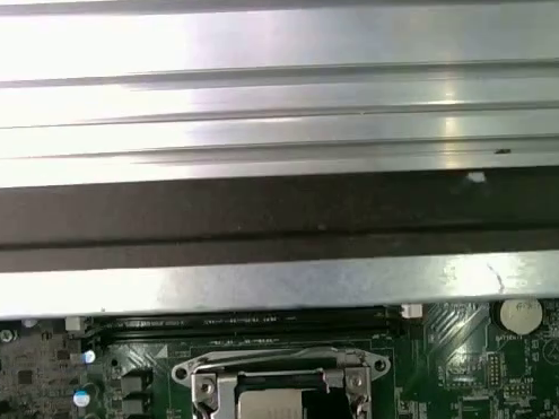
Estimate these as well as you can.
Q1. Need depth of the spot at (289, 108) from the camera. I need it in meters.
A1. That's 0.242 m.

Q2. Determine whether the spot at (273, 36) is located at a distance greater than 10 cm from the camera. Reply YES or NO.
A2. YES

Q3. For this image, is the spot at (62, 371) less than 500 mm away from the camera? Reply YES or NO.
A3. YES

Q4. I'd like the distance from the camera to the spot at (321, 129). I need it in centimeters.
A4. The depth is 24.4 cm.

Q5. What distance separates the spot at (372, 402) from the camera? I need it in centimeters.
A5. I'd estimate 20.5 cm.

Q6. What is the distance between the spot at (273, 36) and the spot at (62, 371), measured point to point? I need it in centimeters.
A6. It comes to 19.7 cm.

